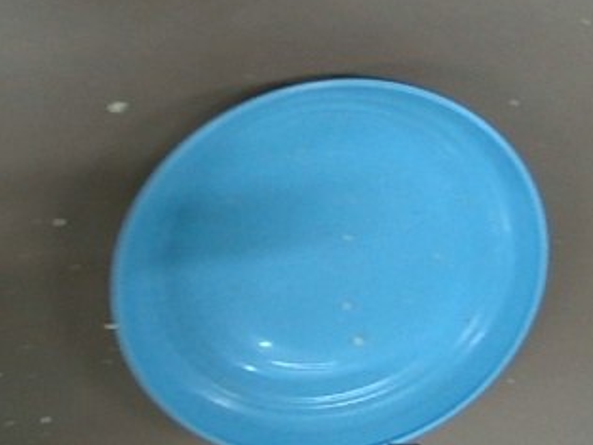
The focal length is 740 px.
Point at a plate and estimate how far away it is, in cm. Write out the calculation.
Position in the image: (331, 259)
Edge pixels: (112, 306), (546, 234)
Apparent size = √((546 − 112)² + (306 − 234)²) = 440 px
Actual size ≈ 20.0 cm
Distance = focal length × actual size ÷ apparent size = 740 × 20.0 ÷ 440 = 33.6 cm
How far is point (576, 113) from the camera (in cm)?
33.9
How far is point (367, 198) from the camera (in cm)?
33.9
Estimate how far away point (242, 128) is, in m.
0.32
